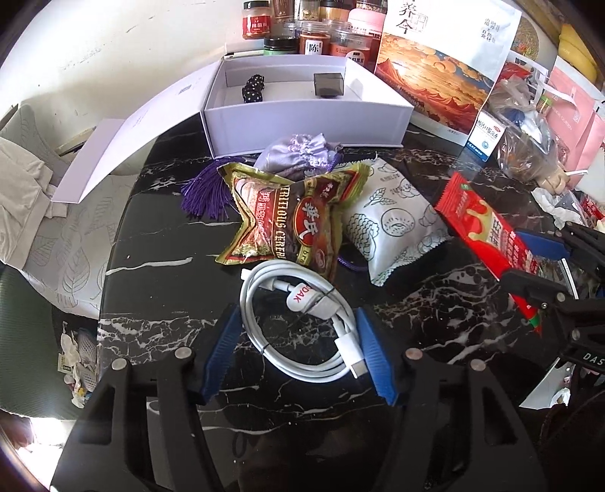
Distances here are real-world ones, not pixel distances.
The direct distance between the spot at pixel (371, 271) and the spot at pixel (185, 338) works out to 13 cm.
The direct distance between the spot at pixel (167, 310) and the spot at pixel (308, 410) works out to 12 cm.
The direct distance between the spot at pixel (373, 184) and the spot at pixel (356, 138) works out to 12 cm.
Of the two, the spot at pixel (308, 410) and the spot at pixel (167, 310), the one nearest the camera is the spot at pixel (308, 410).
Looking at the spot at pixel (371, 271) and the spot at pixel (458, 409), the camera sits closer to the spot at pixel (458, 409).
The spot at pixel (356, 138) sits 24 cm from the camera.
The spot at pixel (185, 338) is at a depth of 13 cm.
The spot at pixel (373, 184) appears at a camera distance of 15 cm.
